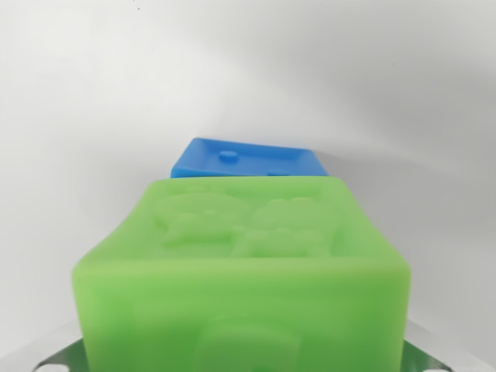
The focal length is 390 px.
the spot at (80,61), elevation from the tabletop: 0.0cm
